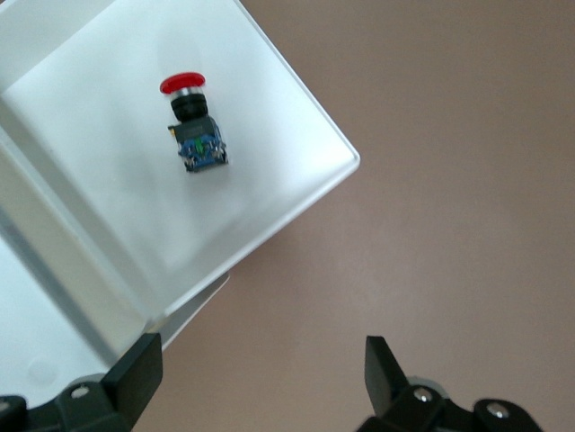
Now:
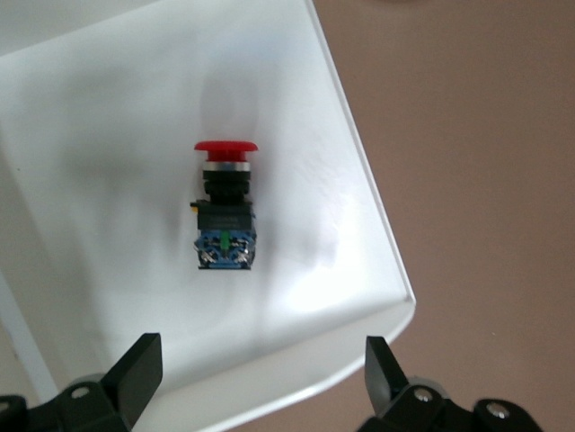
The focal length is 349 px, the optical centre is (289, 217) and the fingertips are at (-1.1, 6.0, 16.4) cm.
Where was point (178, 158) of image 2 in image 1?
[155, 106]
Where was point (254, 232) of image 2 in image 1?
[219, 136]
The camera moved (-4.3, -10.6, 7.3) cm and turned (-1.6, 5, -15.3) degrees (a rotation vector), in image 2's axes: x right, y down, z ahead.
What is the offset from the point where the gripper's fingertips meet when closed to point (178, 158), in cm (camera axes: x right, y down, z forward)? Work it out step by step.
Match in image 1: (155, 106)
Lens distortion: small
Without the rotation = (155, 106) rotated by (1.6, -5, 15.3) degrees = (155, 54)
Parallax in y = 54 - 158 = -104 px
Pixels from centre = 54 - 217 = -163 px
Depth = (focal length * move down - pixels from centre * move ahead) / parallax = (349 * (-10.6) - (-163) * 7.3) / (-104) = (-3699.4 - (-1189.9)) / (-104) = -2509.5 / (-104) = 24.1 cm
Right of the camera = (x - centre x) * depth / focal length = (178 - 289) * 24.1 / 349 = -7.7 cm
Down from the camera = (y - centre y) * depth / focal length = (158 - 217) * 24.1 / 349 = -4.1 cm
Offset = (right, down, depth) - fingertips = (-7.7, -4.1, 24.1) - (-1.1, 6.0, 16.4) = (-6.6, -10.1, 7.7) cm
Would the fingertips close on that exact spot? no
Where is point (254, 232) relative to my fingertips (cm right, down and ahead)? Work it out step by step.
Match in image 1: (219, 136)
Lens distortion: small
Without the rotation = (219, 136) rotated by (1.6, -5, 15.3) degrees = (212, 104)
Parallax in y = 104 - 232 = -128 px
Pixels from centre = 104 - 217 = -113 px
Depth = (focal length * move down - pixels from centre * move ahead) / parallax = (349 * (-10.6) - (-113) * 7.3) / (-128) = (-3699.4 - (-824.9)) / (-128) = -2874.5 / (-128) = 22.5 cm
Right of the camera = (x - centre x) * depth / focal length = (254 - 289) * 22.5 / 349 = -2.3 cm
Down from the camera = (y - centre y) * depth / focal length = (232 - 217) * 22.5 / 349 = 1.0 cm
Offset = (right, down, depth) - fingertips = (-2.3, 1.0, 22.5) - (-1.1, 6.0, 16.4) = (-1.2, -5.0, 6.1) cm
Would the fingertips close on that exact spot? no
